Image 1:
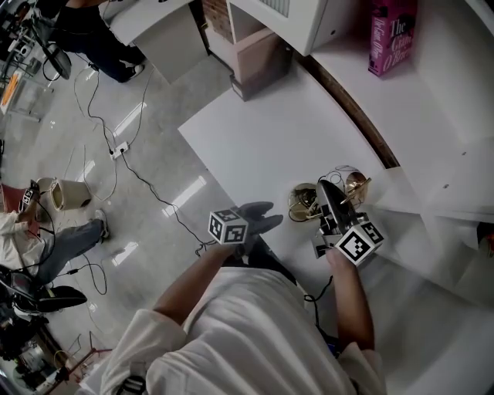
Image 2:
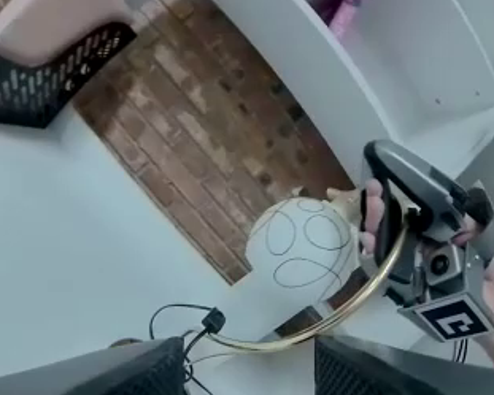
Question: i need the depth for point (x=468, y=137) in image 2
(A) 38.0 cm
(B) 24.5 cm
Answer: A

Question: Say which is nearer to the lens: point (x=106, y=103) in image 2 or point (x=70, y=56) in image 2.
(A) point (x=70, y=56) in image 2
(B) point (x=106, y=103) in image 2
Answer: A

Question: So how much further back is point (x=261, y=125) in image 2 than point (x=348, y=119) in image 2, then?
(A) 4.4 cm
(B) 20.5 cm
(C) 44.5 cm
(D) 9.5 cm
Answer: B

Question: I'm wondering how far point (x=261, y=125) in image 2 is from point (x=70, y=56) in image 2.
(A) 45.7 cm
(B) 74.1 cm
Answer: A

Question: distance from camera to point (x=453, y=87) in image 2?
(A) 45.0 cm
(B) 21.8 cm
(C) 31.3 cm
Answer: A

